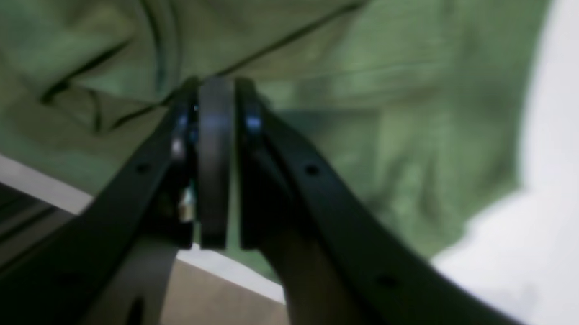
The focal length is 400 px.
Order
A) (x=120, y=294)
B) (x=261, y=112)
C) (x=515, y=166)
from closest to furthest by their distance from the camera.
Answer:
(x=120, y=294) → (x=261, y=112) → (x=515, y=166)

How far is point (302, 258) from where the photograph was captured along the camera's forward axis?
0.252 ft

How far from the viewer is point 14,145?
163 mm

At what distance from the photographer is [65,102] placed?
14.7 centimetres

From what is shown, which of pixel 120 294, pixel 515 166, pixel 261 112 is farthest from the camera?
pixel 515 166

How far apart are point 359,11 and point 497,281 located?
110 mm

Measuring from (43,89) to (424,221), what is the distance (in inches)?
5.90

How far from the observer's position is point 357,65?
0.130m

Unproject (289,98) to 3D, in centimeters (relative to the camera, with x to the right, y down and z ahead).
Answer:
(-0.1, -2.2, 13.7)

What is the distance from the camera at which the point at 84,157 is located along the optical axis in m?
0.158

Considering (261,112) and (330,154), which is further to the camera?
(330,154)

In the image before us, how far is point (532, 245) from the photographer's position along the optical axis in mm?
154

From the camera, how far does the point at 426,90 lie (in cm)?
13.3

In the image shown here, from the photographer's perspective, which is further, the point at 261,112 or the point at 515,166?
the point at 515,166

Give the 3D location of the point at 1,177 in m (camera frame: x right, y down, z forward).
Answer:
(-0.143, 0.008, 0.176)

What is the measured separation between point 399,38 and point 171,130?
0.077 meters

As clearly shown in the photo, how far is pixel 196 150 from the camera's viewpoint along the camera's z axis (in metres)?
0.091

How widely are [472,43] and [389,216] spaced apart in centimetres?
6.2

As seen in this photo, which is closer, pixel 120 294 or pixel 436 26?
pixel 120 294

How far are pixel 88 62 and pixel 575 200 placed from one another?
17.5 cm

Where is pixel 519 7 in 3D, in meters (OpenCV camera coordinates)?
(0.066, -0.046, 0.124)

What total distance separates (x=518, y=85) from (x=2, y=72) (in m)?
0.194

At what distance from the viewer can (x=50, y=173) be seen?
0.164m
